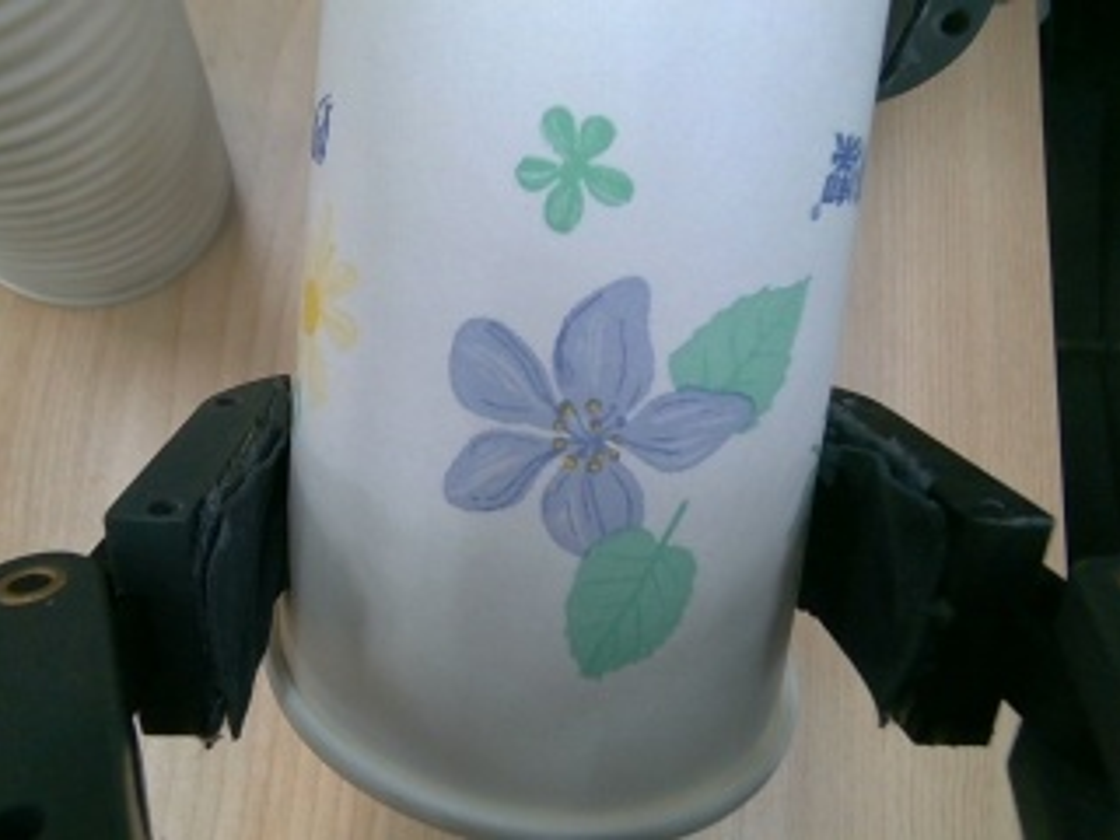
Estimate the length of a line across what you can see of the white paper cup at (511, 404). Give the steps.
Physical size ≈ 5.2 cm
Edge pixels: (300, 387), (819, 429)
Size in the image = √((819 - 300)² + (429 - 387)²) = 521 px
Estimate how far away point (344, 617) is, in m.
0.079
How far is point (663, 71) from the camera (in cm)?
6.0
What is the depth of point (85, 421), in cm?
18.6
